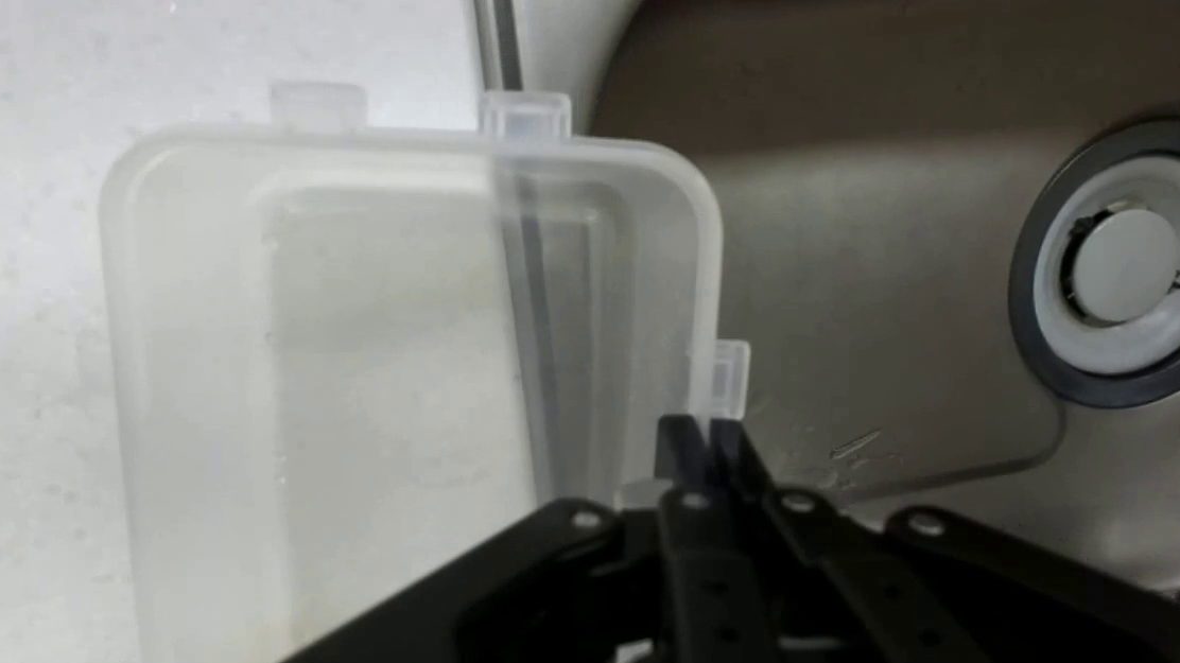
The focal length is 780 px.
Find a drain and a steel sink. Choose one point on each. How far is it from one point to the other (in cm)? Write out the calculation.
Drain: pixel (1125, 266), depth ≈ 51.8 cm
Steel sink: pixel (867, 276), depth ≈ 46.5 cm
Offset across the image ≈ 19.2 cm
Depth offset = 51.8 - 46.5 = 5.3 cm
Total distance = sqrt(offset across the image^2 + depth offset^2) = sqrt(19.2^2 + 5.3^2) = 19.9 cm
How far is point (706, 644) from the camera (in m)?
0.087
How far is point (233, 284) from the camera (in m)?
0.217
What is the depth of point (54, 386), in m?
0.239
